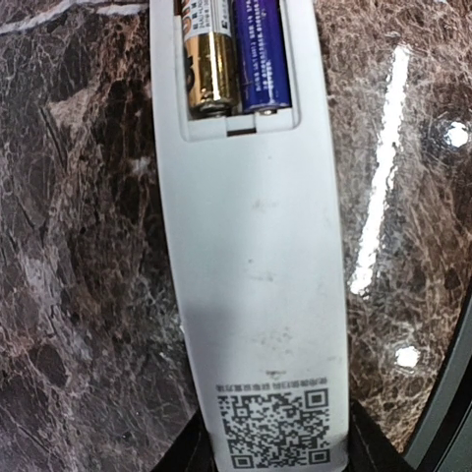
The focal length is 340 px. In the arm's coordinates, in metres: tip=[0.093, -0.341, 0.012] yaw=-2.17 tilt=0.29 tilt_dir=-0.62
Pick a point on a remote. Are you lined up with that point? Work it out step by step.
Remote: at (261, 275)
Spot straight below the gripper: (280, 415)
Gap right in the image ≈ -0.004 m
Gap up in the image ≈ 0.049 m
Image right, in the arm's axes = (cos(yaw), sin(yaw)) = (cos(-2.17), sin(-2.17)) = (-0.564, -0.826)
Image up, in the arm's axes = (-sin(yaw), cos(yaw)) = (0.826, -0.564)
Move = gap right × image right + gap up × image up = -0.004 × (-0.564, -0.826) + 0.049 × (0.826, -0.564) = (0.043, -0.024) m
New position = tip + move = (0.093, -0.341) + (0.043, -0.024) = (0.136, -0.365) m
Length of the move = √(0.043² + (-0.024)²) = 0.049 m
Lined up (within 0.02 m)? 0.049 ≥ 0.02, so no
